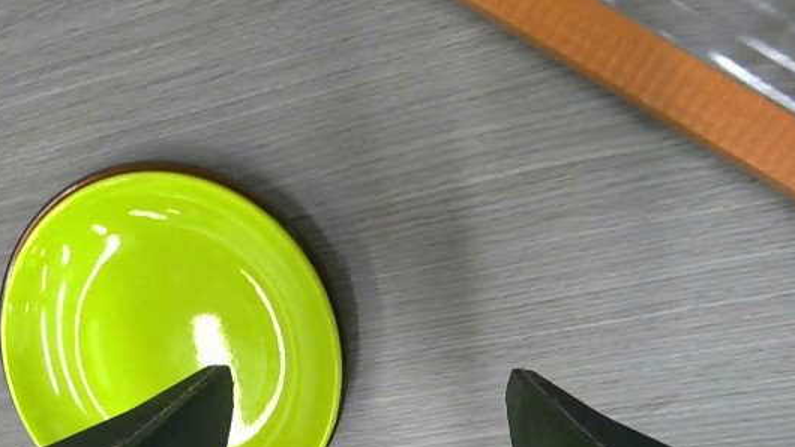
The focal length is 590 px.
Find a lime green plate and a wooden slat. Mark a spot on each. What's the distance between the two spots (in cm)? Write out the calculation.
Lime green plate: at (150, 275), depth: about 24.7 cm
Wooden slat: at (560, 18), depth: about 19.3 cm
Gap across the image: about 17.7 cm
Depth gap = 24.7 - 19.3 = 5.4 cm
Straight-line distance = sqrt(gap across the image^2 + depth gap^2) = sqrt(17.7^2 + 5.4^2) = 18.5 cm
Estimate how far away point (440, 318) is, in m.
0.242
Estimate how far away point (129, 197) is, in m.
0.230
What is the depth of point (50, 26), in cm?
24.8
